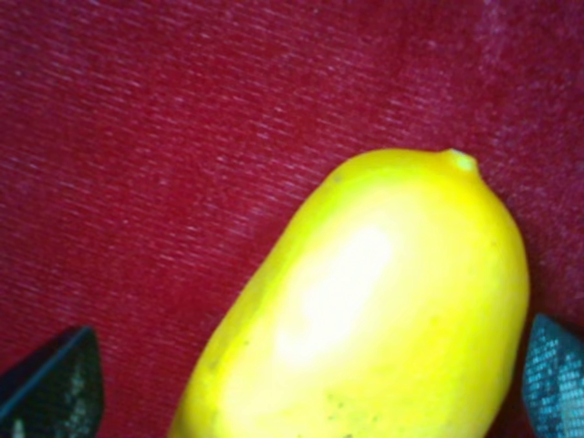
Q1. Tell me the distance from the camera to pixel column 318, row 151. Report lengths in cm.
A1. I'd estimate 15.1 cm.

Q2. Tell me the distance from the camera to pixel column 338, row 317. Report lengths in cm.
A2. I'd estimate 10.2 cm.

Q3. Tell me the distance from the camera to pixel column 422, row 249. Report lengths in cm.
A3. I'd estimate 10.1 cm.

Q4. Tell me the distance from the camera to pixel column 281, row 29. Report lengths in cm.
A4. I'd estimate 14.6 cm.

Q5. Tell me the distance from the camera to pixel column 295, row 414. Report lengths in cm.
A5. I'd estimate 10.4 cm.

